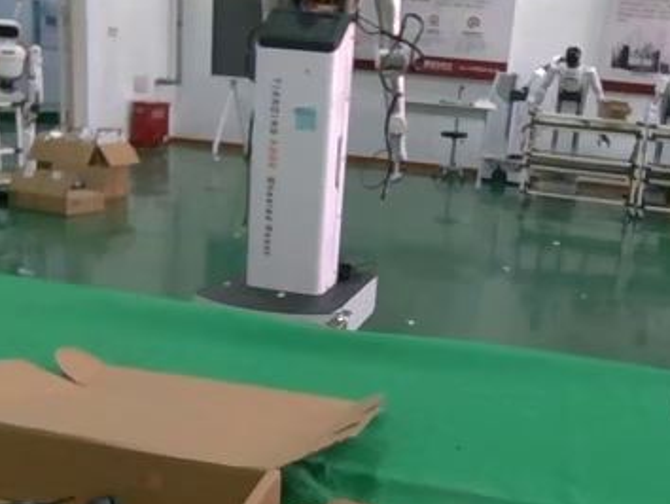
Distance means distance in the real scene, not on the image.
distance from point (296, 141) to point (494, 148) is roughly 14 ft
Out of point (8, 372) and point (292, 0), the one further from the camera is point (292, 0).
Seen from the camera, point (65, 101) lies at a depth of 21 ft.
